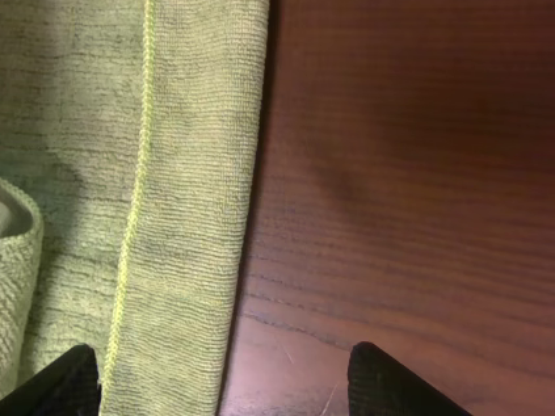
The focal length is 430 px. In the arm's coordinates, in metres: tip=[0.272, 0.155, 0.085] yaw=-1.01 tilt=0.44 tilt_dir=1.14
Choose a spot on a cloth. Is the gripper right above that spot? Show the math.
Cloth: at (62, 96)
Spot straight below the gripper: (273, 286)
Gap right in the picture ≈ -0.103 m
Gap up in the picture ≈ 0.087 m
Picture right, in the arm's axes = (cos(yaw), sin(yaw)) = (cos(-1.01), sin(-1.01)) = (0.532, -0.847)
Picture up, in the arm's axes = (-sin(yaw), cos(yaw)) = (0.847, 0.532)
Move = gap right × picture right + gap up × picture up = -0.103 × (0.532, -0.847) + 0.087 × (0.847, 0.532) = (0.019, 0.134) m
New position = tip + move = (0.272, 0.155) + (0.019, 0.134) = (0.291, 0.289) m
Length of the move = √(0.019² + 0.134²) = 0.135 m
Lined up (within 0.02 m)? 0.135 ≥ 0.02, so no
